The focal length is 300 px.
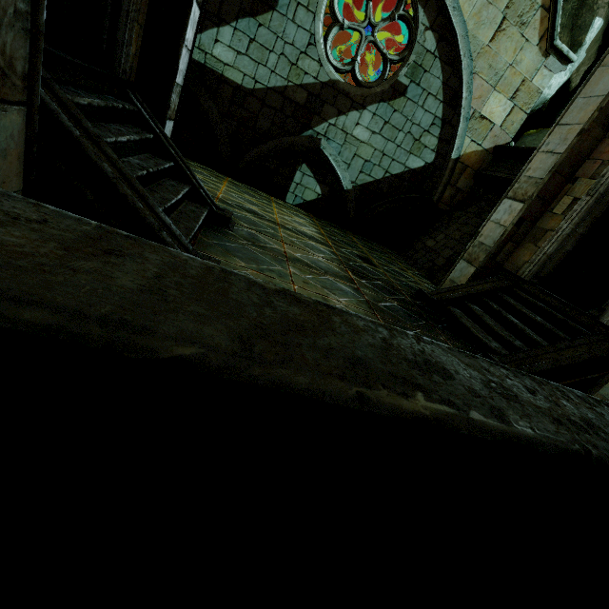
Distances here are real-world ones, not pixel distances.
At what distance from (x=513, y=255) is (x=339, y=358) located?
7.77 metres

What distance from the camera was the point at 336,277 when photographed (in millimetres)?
5453

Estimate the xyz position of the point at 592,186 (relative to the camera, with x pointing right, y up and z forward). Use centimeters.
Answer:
(559, 228, 591)

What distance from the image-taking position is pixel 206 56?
802 cm

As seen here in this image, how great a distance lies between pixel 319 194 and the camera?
10.0 meters

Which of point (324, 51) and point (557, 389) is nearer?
point (557, 389)

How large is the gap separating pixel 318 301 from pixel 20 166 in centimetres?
225

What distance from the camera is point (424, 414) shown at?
1.15m

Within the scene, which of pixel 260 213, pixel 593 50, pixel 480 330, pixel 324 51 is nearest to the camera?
pixel 480 330

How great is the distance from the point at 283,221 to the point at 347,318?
6286 mm

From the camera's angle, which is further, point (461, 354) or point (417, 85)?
point (417, 85)

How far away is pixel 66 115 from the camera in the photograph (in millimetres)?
2451

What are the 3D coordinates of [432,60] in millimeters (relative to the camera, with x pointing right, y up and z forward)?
(3688, 7032, 8773)

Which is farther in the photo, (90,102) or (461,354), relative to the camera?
(90,102)

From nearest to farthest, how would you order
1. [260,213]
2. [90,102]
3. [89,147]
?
[89,147]
[90,102]
[260,213]

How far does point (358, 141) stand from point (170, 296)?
1012cm

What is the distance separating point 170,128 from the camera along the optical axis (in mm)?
5461

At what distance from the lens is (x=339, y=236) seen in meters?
9.06

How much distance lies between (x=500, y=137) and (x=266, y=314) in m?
12.3

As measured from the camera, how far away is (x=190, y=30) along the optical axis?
15.5ft

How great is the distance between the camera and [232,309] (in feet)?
3.82

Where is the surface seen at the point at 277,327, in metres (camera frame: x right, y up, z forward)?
(-0.11, -0.09, 1.20)

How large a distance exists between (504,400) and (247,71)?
9936 millimetres
